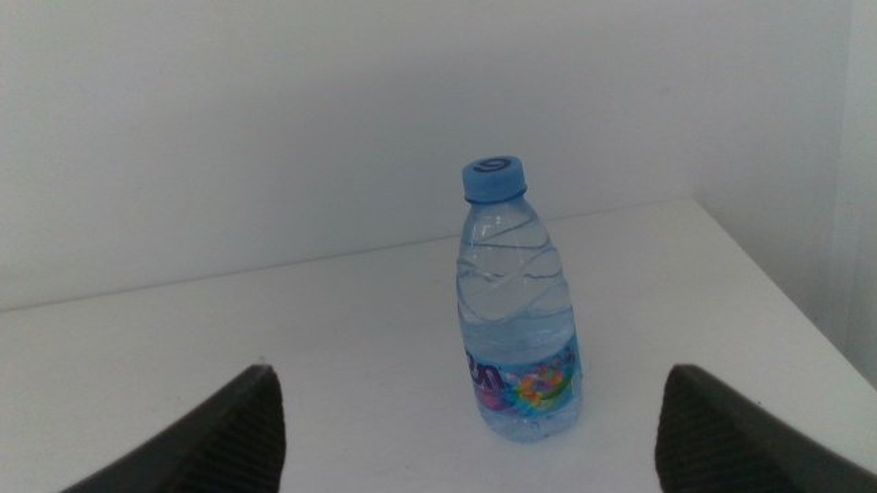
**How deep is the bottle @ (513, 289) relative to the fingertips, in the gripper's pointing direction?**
about 20.1 centimetres

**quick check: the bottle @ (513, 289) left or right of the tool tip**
right

